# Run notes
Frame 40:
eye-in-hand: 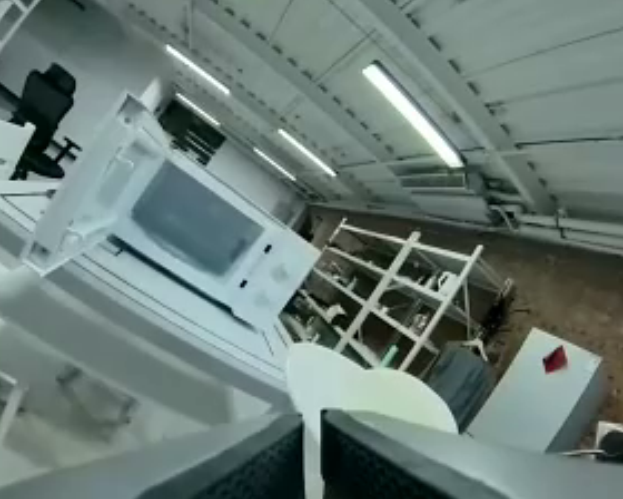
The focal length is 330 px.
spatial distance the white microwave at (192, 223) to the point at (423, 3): 2.18 m
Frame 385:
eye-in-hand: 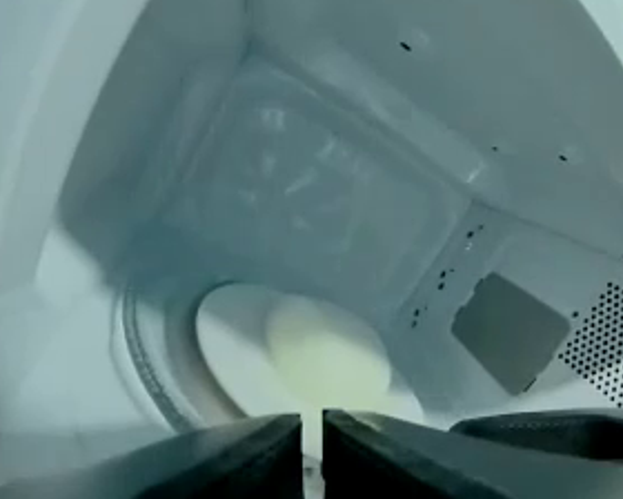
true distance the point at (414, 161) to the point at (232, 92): 0.18 m
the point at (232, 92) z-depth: 0.26 m
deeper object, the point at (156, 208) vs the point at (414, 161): the point at (414, 161)
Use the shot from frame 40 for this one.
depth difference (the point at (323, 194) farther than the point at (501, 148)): 2.30 m
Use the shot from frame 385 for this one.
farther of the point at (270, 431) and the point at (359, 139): the point at (359, 139)
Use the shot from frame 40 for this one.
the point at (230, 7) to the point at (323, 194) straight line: 2.72 m
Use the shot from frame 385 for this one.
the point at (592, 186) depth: 0.16 m
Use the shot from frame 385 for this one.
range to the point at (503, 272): 0.28 m
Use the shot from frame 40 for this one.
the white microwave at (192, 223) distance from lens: 0.81 m
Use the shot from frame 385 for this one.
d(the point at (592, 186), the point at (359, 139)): 0.19 m
